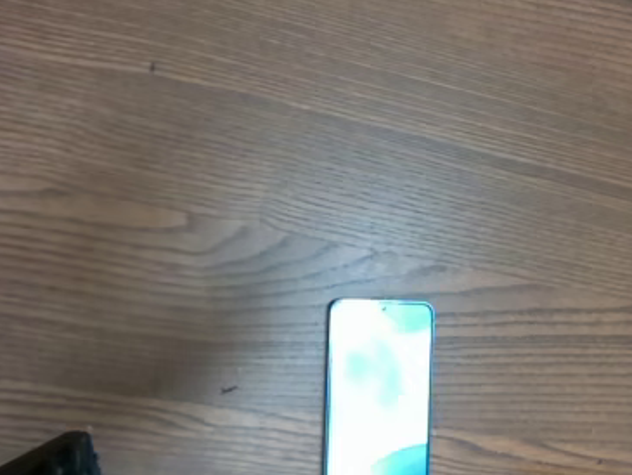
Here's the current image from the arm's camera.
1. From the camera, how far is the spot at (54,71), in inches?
14.9 in
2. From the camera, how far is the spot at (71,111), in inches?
14.9 in
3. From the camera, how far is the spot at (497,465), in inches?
15.9 in
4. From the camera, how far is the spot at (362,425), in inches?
15.0 in
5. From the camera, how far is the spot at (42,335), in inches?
14.3 in
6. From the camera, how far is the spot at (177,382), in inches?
14.7 in
